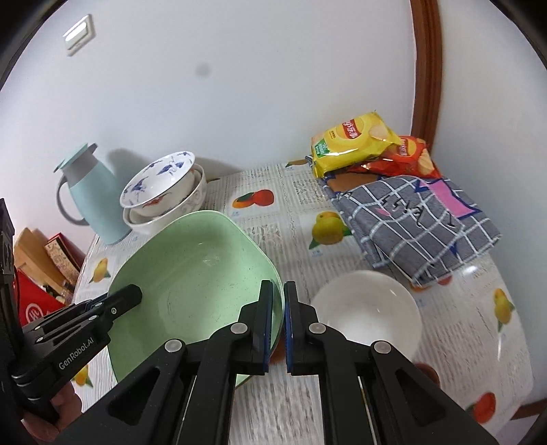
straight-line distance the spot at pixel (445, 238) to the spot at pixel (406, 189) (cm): 10.5
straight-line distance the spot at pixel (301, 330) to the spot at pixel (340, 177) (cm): 37.7
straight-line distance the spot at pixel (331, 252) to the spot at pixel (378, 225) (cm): 8.3
